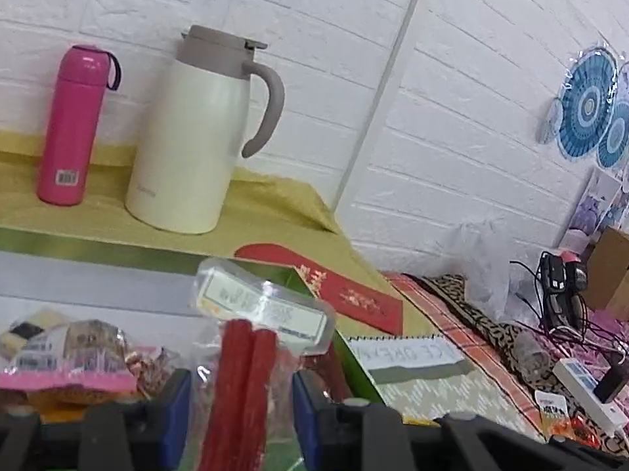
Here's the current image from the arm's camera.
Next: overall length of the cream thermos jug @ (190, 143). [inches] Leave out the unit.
10.2
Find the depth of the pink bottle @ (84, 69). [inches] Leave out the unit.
20.2
